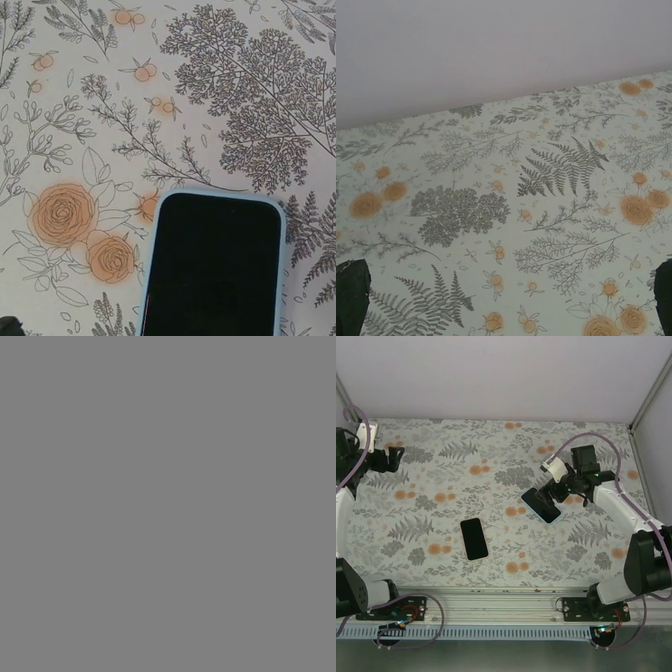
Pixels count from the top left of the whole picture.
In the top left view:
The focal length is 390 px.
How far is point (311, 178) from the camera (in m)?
0.240
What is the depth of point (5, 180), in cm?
23.9
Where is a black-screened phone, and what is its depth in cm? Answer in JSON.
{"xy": [213, 285], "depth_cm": 21.4}
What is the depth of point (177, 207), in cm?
22.4
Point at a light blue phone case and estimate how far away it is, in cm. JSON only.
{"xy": [220, 194], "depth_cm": 22.8}
